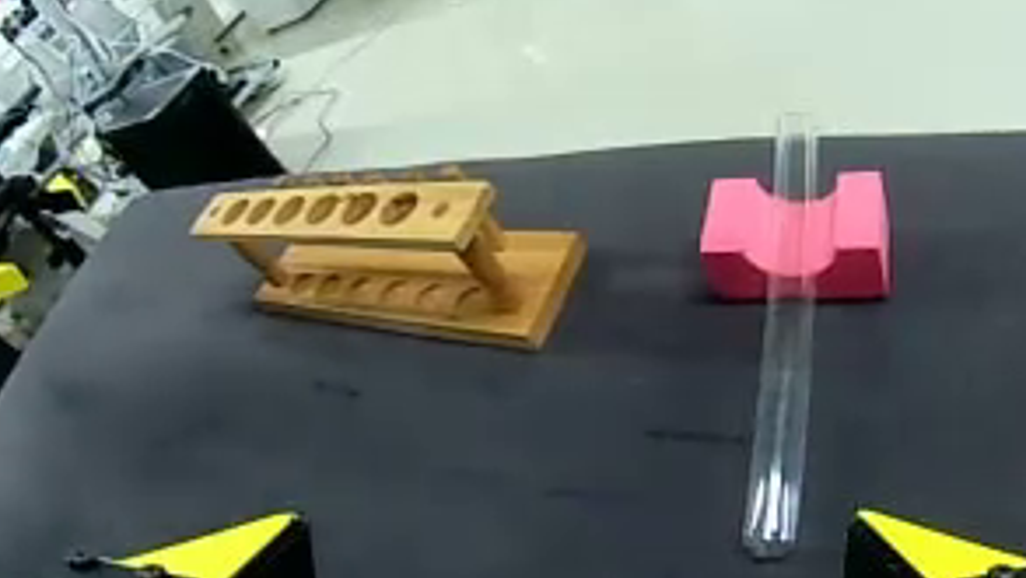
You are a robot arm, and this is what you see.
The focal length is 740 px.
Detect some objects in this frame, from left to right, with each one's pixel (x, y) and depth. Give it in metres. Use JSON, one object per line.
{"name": "wooden test tube rack", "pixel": [418, 257], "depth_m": 0.417}
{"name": "clear glass test tube", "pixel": [772, 516], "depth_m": 0.265}
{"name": "pink holder block", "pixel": [842, 243], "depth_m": 0.296}

